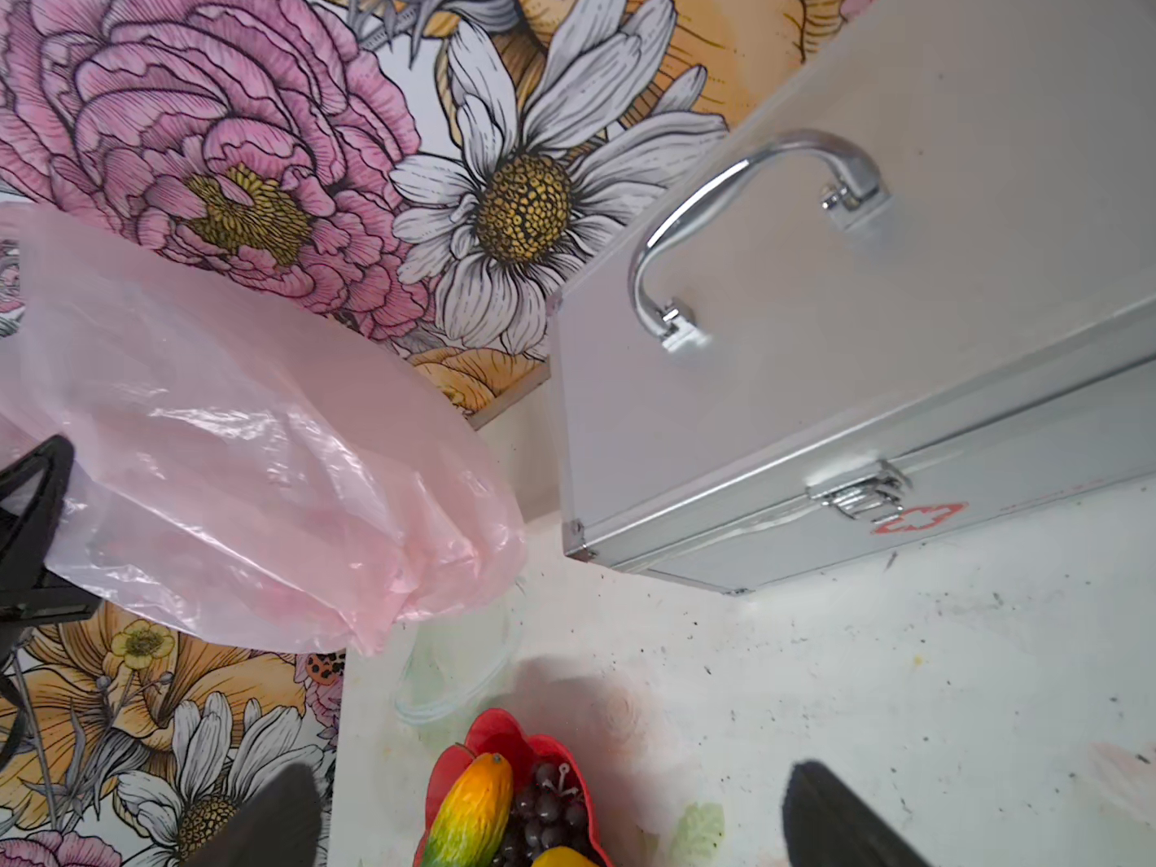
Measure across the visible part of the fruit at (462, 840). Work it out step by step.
True size ≈ 4.9 cm
Edges: (431, 826), (494, 855)
Size in pixels = √((494 − 431)² + (855 − 826)²) = 69 px
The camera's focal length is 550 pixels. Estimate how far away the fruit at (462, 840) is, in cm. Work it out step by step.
Depth = focal length × true size ÷ size in pixels = 550 × 4.9 ÷ 69 = 39.1 cm
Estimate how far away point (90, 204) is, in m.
0.438
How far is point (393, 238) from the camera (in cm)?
47.5
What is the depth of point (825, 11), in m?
0.341
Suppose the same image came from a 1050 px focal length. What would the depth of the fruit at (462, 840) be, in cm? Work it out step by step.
Depth = focal length × true size ÷ size in pixels = 1050 × 4.9 ÷ 69 = 74.6 cm
